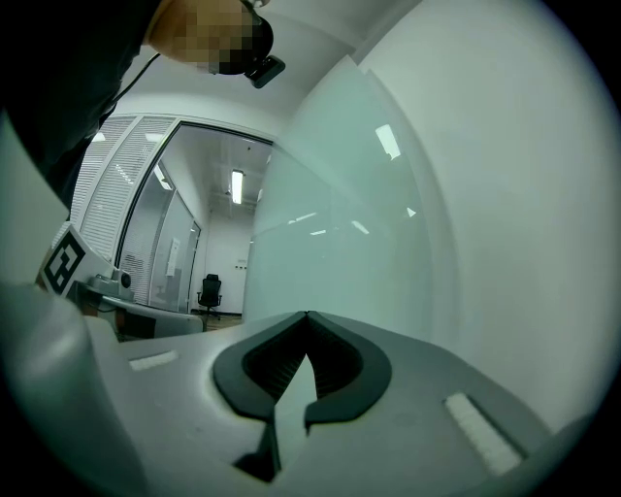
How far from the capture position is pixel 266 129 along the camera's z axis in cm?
99.0

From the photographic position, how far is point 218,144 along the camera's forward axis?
83.46 inches

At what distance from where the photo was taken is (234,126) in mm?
867

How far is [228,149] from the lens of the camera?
7.409 ft

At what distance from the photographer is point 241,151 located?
7.794ft

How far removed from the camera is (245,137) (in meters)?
0.92

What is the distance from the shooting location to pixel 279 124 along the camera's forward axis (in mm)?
1059

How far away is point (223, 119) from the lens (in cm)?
83.6
